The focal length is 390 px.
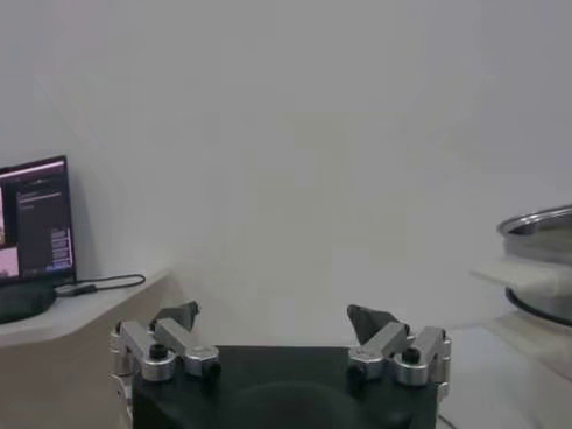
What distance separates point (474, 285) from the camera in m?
0.72

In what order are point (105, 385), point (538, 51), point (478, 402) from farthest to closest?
1. point (105, 385)
2. point (538, 51)
3. point (478, 402)

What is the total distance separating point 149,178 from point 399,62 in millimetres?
537

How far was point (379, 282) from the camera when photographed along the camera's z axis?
74.1 cm

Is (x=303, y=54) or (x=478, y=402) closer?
(x=478, y=402)

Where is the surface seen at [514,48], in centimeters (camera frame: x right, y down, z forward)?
(40.5, -29.5, 71.7)

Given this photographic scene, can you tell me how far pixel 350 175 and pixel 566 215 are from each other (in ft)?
1.15

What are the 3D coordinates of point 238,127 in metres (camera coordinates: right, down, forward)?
(-0.096, -0.172, 0.762)

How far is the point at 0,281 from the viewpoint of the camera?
733 millimetres

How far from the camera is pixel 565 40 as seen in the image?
0.71 metres

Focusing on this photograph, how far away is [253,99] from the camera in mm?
760

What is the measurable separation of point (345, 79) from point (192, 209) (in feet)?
1.28

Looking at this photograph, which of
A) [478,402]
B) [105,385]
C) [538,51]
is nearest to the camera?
[478,402]

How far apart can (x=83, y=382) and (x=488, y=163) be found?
922 mm

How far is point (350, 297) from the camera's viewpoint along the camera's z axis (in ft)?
2.44

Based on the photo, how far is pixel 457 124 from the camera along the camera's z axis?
727 millimetres

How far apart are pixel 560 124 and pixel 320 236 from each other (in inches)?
18.16

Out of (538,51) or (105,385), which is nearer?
(538,51)

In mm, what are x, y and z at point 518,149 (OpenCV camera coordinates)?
(415, -115, 717)

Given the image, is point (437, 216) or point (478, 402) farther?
point (437, 216)

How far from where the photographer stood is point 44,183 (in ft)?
2.46

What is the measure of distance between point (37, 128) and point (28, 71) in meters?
0.13

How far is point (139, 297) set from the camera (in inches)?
30.68
